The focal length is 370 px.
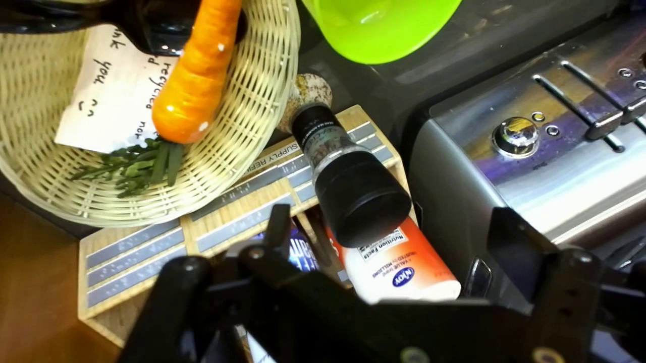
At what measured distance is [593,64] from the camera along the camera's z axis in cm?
37.0

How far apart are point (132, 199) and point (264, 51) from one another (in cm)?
15.9

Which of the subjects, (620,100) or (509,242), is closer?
(509,242)

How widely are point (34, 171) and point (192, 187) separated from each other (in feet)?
0.342

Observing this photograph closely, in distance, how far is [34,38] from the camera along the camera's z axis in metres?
0.208

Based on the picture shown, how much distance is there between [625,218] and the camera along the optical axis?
1.035 ft

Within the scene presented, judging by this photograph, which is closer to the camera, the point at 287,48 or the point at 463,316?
the point at 463,316

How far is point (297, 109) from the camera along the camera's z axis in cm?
31.2

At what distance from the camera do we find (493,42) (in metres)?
0.384

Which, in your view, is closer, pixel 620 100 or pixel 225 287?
pixel 225 287

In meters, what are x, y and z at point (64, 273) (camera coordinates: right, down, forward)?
(-0.215, 0.076, 0.308)

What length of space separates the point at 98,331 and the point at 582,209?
0.416 m

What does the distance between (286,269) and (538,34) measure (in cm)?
42.6

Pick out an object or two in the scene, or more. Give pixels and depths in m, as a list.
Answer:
- black cap [361, 196]: 0.237 m

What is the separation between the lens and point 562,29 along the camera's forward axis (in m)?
0.414

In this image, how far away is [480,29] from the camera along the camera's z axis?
1.200 ft

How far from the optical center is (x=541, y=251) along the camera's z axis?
0.126 meters

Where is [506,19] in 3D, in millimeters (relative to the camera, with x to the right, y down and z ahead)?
(184, -162, 371)
